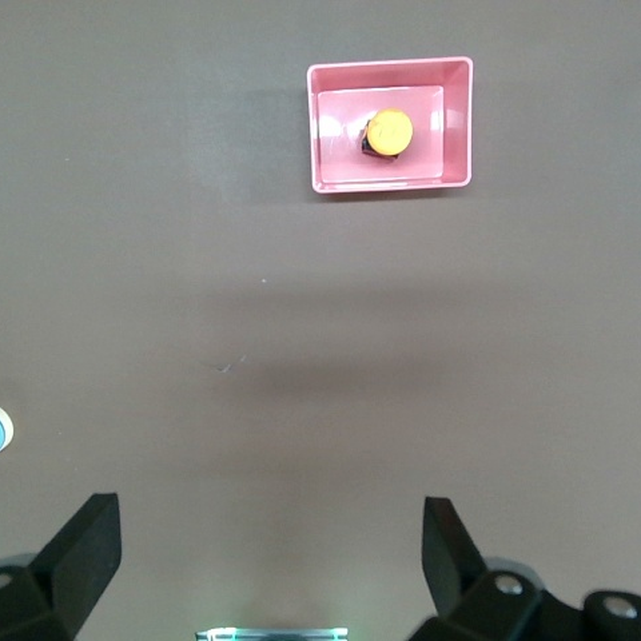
<question>Looking at the gripper, is the yellow button at (389, 130) off to its left or its right?</question>
<answer>right</answer>
<question>if the hand moves 0.55 meters straight ahead, does it still fall short of the yellow button at (389, 130)
Return a boolean.</question>
<answer>false</answer>
<question>For pointing straight at the yellow button at (389, 130), is the needed shift up or down in the camera frame?</question>
<answer>up</answer>
